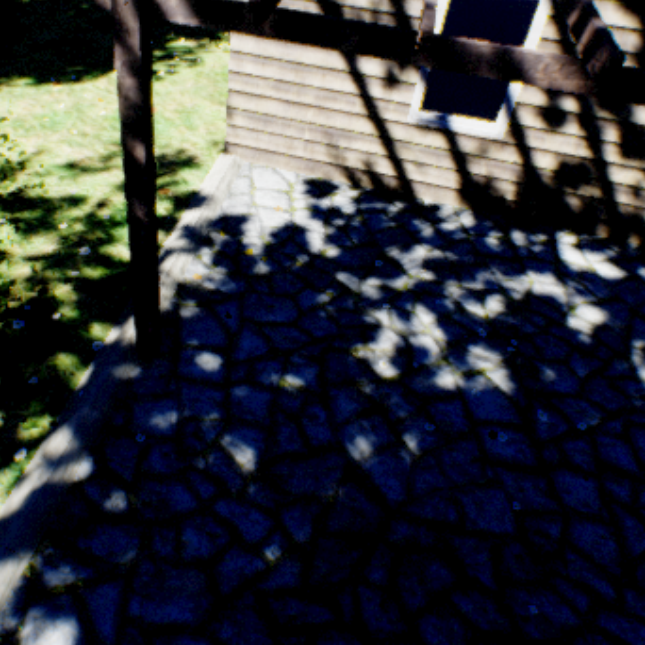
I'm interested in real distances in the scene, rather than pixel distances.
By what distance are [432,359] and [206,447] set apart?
2134 mm

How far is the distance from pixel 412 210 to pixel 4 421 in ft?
15.5

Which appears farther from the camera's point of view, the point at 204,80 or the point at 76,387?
the point at 204,80

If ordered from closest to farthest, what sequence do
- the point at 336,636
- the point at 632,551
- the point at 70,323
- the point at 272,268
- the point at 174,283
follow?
the point at 336,636
the point at 632,551
the point at 70,323
the point at 174,283
the point at 272,268

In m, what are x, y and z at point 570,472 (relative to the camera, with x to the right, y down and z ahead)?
(1.83, 1.06, 5.02)

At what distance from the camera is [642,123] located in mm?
6177

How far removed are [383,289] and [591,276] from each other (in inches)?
91.2

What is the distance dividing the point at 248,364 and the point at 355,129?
10.3 feet

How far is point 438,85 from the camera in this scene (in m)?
9.55

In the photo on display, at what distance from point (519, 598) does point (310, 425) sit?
1.72m

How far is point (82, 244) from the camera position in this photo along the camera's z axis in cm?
586

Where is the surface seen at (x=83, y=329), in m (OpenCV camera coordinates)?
(-2.09, 0.04, 5.17)

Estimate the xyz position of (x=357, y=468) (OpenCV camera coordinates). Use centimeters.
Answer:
(23, 102, 473)

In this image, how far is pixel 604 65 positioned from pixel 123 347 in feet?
13.1

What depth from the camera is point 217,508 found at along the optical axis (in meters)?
4.36

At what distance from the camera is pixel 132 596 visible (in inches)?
154

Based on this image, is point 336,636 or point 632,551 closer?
point 336,636

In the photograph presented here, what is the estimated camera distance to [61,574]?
12.8ft

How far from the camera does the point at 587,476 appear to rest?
5.03 meters

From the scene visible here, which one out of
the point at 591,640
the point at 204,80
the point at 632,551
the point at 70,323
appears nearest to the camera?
the point at 591,640

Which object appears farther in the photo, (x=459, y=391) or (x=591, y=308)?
(x=591, y=308)

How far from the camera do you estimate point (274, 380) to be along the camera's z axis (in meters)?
5.14

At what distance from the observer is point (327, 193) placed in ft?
23.2
